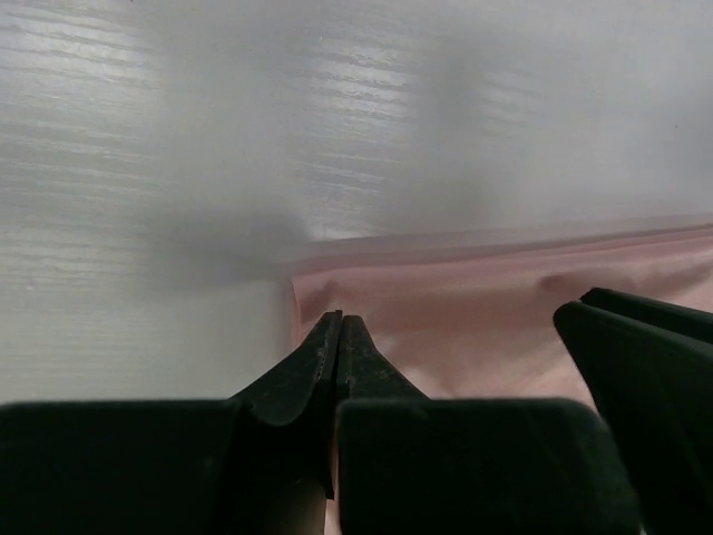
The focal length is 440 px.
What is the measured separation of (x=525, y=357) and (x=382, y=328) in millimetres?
83

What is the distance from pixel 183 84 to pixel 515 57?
115 mm

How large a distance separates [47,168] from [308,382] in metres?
0.105

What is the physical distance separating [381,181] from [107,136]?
90mm

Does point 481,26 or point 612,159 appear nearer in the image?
point 481,26

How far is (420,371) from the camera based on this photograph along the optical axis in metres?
0.200

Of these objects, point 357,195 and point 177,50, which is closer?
point 177,50

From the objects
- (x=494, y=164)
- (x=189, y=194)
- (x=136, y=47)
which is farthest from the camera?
(x=494, y=164)

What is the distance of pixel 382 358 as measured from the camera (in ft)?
0.330

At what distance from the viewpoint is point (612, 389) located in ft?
0.475

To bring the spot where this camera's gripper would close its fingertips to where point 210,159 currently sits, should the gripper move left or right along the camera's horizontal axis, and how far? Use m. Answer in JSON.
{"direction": "left", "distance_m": 0.042}

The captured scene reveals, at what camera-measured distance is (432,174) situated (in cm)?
16.6

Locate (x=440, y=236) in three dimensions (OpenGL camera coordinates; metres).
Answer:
(0.033, 0.015, -0.179)

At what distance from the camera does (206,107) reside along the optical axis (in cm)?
13.3

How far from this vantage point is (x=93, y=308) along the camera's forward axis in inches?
5.82

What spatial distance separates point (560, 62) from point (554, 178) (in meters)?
0.045

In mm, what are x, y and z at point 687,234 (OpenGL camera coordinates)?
(170, 20, -223)

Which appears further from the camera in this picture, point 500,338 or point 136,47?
point 500,338

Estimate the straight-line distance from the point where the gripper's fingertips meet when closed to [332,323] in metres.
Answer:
0.019

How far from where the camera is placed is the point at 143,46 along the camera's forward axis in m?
0.122

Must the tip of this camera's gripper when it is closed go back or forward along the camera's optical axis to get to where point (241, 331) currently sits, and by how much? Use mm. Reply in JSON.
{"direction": "forward", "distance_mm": 20}

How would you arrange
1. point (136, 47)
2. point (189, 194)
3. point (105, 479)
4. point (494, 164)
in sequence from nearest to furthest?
point (105, 479) → point (136, 47) → point (189, 194) → point (494, 164)

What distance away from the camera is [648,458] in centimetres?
13.3

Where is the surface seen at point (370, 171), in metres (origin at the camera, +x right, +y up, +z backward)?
(0.004, 0.037, -0.158)

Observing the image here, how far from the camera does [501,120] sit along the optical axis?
0.544ft

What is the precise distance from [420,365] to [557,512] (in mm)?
172

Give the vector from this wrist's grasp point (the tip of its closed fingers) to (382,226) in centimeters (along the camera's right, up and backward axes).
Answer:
(1.5, 3.4, -2.0)
